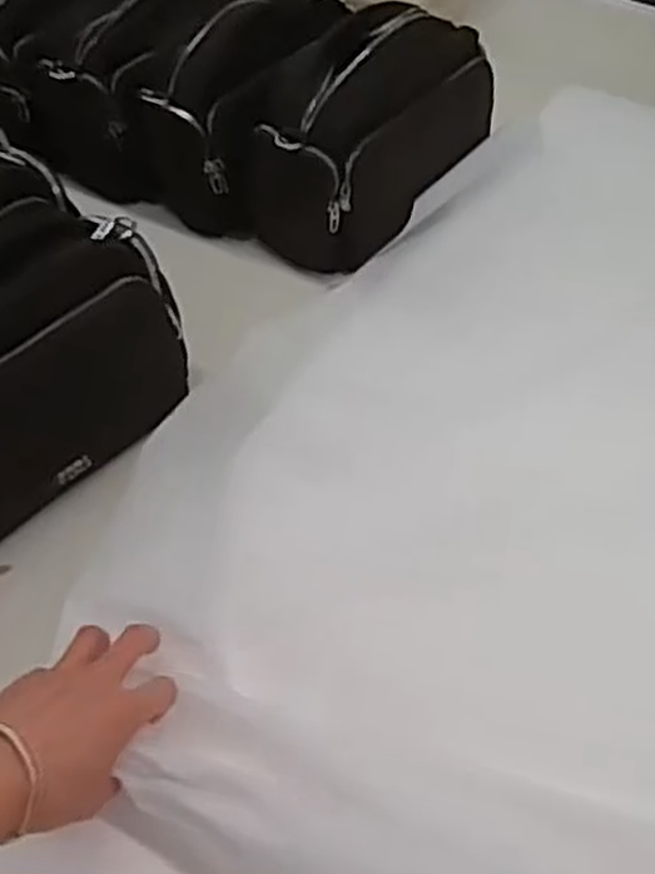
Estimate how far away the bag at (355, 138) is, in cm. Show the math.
Edge pixels: (467, 26), (265, 246)
True span: about 28.1 cm
Apparent span = sqrt((467 - 265)^2 + (246 - 26)^2) = 299 px
Focal length: about 880 px
Distance from the camera = focal length * true span / apparent span = 880 * 28.1 / 299 = 82.7 cm
